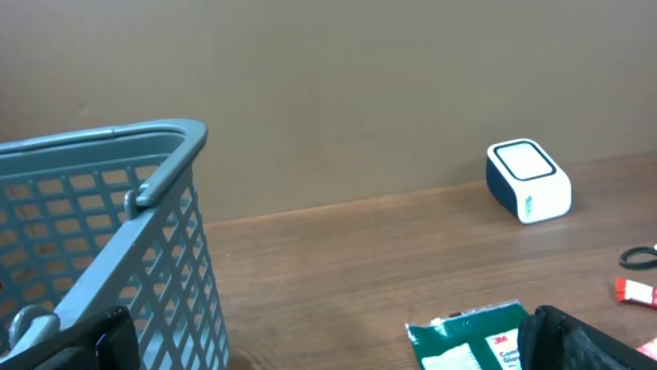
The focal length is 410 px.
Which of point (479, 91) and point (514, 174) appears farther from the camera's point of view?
point (479, 91)

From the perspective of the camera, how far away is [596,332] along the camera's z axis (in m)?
0.076

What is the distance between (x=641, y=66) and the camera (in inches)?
26.18

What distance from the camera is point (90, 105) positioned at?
66.4 centimetres

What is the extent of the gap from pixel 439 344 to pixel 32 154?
0.458 metres

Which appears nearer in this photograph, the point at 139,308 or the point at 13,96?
the point at 139,308

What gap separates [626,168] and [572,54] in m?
0.229

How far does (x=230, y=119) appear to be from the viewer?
0.683 m

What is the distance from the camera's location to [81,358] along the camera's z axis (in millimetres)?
76

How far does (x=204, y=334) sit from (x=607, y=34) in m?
0.724

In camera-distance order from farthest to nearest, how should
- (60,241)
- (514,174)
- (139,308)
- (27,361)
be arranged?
(514,174) → (60,241) → (139,308) → (27,361)

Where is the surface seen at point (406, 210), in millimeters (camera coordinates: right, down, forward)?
(134, 43, 703)

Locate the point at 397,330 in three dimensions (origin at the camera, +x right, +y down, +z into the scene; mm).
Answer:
(81, 170, 479)

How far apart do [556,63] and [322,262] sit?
0.496m

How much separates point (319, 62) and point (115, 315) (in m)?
0.599

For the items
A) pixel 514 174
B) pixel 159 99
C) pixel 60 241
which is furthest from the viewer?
pixel 159 99

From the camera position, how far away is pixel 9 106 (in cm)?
66.0

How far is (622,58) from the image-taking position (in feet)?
2.159

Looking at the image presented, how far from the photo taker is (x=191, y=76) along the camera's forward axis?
2.124 ft

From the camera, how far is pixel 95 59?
63.1cm

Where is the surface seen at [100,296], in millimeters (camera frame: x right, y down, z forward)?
(-101, 49, 183)

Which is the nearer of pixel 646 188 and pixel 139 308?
pixel 139 308

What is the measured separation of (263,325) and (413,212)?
0.313 meters
